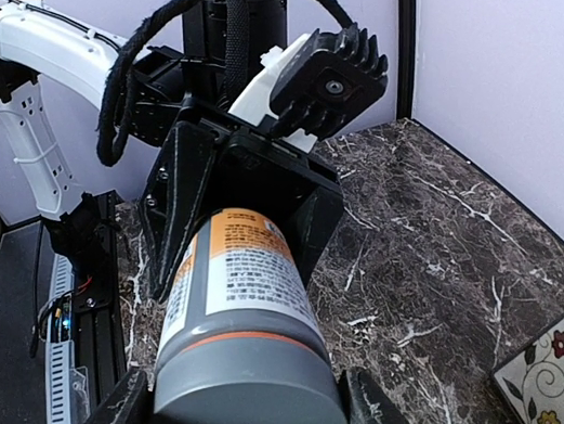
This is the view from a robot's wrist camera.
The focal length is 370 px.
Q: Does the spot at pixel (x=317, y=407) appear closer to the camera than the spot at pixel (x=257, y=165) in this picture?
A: Yes
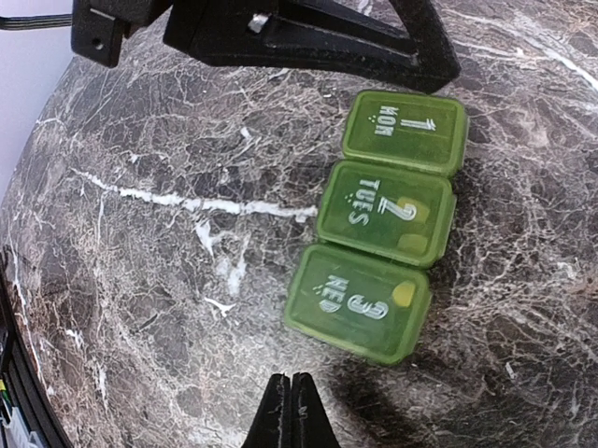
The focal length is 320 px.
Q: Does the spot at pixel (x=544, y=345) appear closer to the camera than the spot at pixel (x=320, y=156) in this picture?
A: Yes
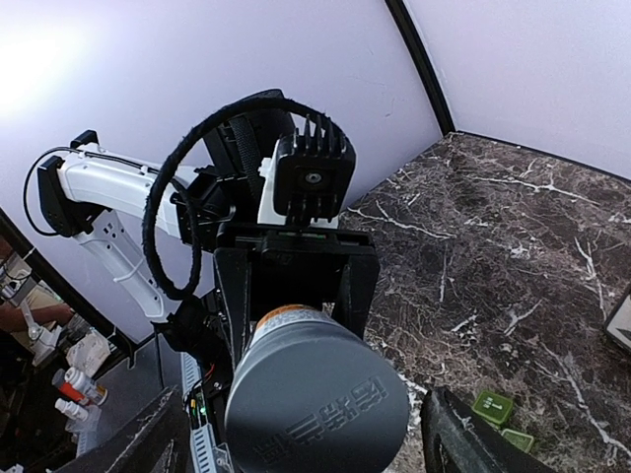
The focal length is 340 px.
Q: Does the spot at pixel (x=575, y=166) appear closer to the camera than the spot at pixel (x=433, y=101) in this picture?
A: Yes
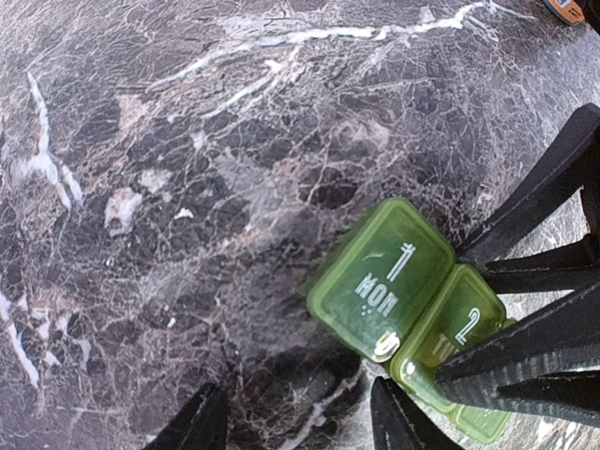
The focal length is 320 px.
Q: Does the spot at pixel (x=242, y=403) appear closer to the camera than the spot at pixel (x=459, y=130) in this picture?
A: Yes
